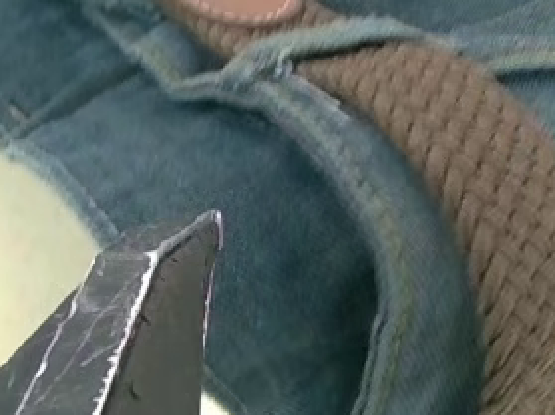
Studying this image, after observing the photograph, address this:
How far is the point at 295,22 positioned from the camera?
0.549 ft

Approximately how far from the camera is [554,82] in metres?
0.153

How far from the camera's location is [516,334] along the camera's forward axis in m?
0.108

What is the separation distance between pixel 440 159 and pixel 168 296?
0.164ft

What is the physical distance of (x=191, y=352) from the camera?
0.297 ft

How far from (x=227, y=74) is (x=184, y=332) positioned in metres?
0.072

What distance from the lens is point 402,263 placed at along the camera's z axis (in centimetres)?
11.1

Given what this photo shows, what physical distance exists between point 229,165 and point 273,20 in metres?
0.034

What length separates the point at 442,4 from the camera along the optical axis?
0.660 feet

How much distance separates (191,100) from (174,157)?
1.4cm

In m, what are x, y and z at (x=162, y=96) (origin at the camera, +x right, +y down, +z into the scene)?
(-0.025, -0.024, 0.173)

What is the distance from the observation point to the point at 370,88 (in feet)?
0.411

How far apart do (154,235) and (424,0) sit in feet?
0.441

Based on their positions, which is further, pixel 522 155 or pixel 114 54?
pixel 114 54

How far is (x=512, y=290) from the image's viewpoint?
10.9 cm

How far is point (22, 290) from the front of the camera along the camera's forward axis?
0.190 metres

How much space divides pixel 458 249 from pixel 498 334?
13 mm

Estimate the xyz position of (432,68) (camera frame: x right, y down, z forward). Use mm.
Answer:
(26, -23, 127)

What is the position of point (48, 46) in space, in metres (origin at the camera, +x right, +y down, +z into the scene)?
(-0.056, -0.040, 0.199)
